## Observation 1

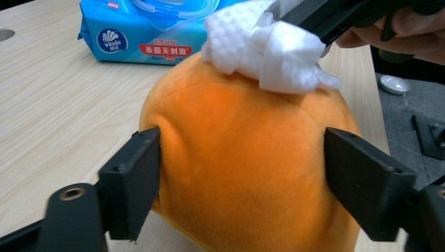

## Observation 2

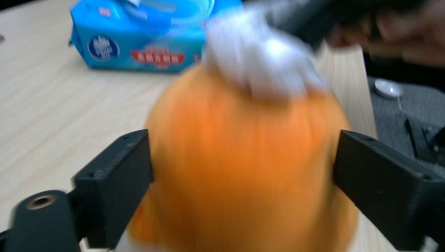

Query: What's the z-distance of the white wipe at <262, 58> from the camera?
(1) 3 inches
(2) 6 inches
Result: (1) 3 inches
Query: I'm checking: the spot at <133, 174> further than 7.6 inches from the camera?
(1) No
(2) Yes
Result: (1) No
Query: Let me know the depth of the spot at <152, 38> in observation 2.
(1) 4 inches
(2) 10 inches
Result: (2) 10 inches
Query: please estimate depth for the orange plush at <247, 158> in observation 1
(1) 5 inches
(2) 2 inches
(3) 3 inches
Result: (3) 3 inches
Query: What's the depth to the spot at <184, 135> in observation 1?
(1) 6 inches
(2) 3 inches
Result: (2) 3 inches
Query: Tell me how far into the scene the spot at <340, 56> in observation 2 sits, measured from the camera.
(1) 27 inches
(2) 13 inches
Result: (2) 13 inches
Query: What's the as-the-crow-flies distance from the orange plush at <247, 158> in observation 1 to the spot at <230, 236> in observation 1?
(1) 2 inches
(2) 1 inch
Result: (2) 1 inch
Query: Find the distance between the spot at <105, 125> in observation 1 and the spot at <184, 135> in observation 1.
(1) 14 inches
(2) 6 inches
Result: (2) 6 inches
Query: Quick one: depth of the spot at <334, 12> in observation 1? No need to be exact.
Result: 3 inches
